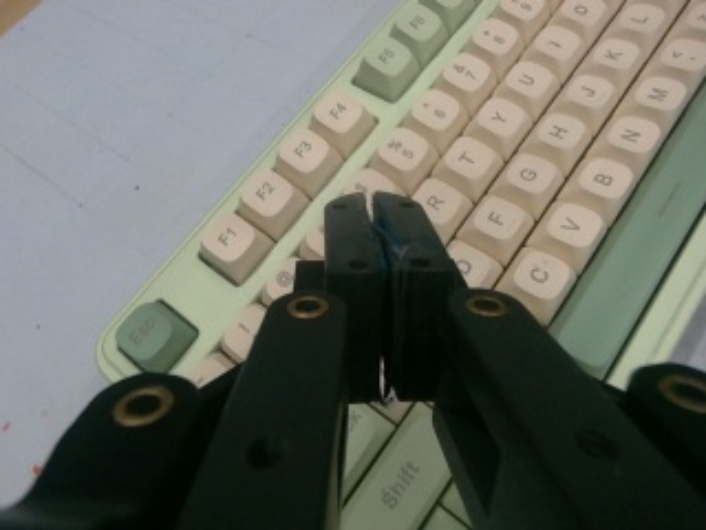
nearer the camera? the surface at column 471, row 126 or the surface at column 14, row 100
The surface at column 471, row 126
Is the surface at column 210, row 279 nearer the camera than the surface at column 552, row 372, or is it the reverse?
The surface at column 552, row 372
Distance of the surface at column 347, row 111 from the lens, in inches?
6.4 inches
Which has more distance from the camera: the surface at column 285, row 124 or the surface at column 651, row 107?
The surface at column 285, row 124
